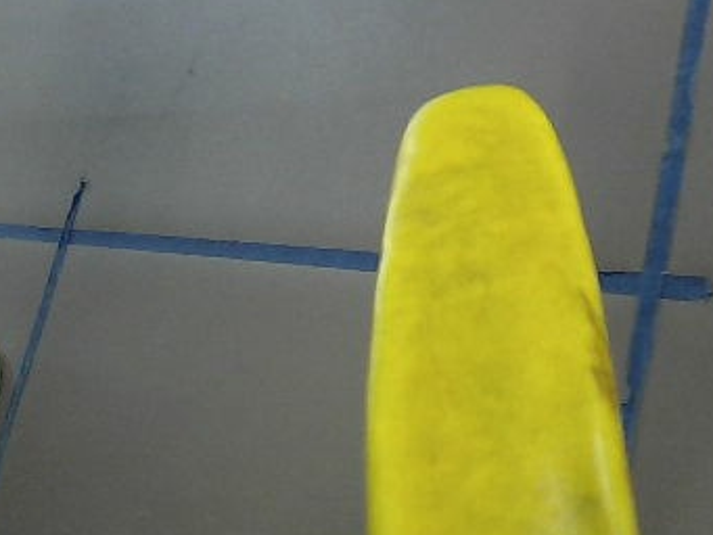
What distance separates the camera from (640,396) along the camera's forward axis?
36.8 centimetres

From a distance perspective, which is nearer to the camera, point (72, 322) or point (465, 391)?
point (465, 391)

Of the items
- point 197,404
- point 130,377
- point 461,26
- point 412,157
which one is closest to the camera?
point 412,157

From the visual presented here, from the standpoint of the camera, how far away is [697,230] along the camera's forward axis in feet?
1.23

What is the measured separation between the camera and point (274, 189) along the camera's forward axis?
53.1cm

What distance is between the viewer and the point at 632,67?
41.4 centimetres

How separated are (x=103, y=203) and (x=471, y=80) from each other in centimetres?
26.9

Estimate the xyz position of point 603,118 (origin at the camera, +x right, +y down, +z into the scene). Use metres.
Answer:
(0.108, -0.065, 0.415)

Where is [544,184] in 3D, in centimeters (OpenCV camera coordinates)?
(3.1, -1.4, 15.6)

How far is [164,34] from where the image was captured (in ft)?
2.09

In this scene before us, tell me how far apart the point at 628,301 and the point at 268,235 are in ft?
0.70

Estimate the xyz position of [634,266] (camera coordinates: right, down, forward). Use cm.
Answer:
(11.3, 0.0, 38.6)

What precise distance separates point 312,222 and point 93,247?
17.8 cm

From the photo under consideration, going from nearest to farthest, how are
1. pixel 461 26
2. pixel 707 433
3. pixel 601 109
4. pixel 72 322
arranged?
1. pixel 707 433
2. pixel 601 109
3. pixel 461 26
4. pixel 72 322

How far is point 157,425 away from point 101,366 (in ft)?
0.22

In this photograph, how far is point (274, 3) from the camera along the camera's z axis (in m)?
0.58

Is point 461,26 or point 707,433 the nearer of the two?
point 707,433

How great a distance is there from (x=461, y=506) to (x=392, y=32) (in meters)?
0.42

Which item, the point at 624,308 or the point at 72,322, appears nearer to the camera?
the point at 624,308

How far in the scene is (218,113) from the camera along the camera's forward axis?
58.0 cm

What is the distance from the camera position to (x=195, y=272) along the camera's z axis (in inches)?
21.68

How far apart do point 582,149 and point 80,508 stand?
1.117 ft

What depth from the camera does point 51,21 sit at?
2.393 feet
